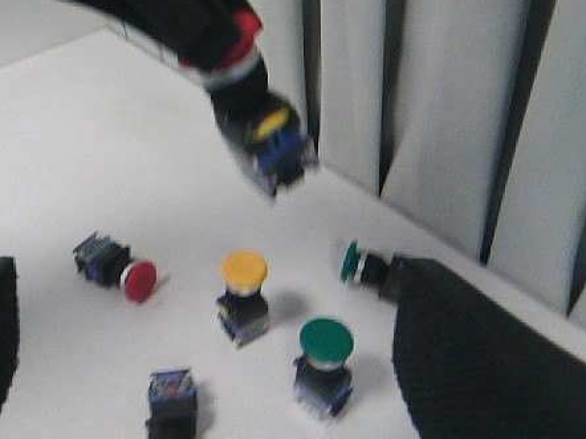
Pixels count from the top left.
Prompt: How much is the width of the yellow button at pixel (244, 268)? [cm] Round it.
Response: About 4 centimetres.

Prompt: Depth of the yellow button at pixel (244, 268) from the viewer? [cm] Round it.
Response: About 52 centimetres.

